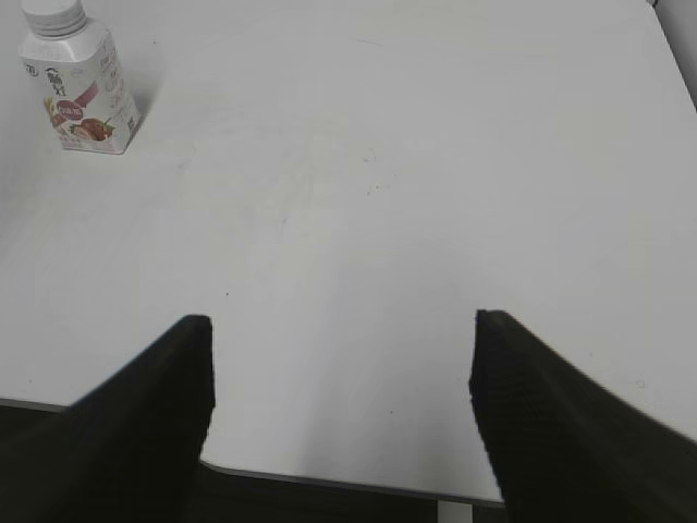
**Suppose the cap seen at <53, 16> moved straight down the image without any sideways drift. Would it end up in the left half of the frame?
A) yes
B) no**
A

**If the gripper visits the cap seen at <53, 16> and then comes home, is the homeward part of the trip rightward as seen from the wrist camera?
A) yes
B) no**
A

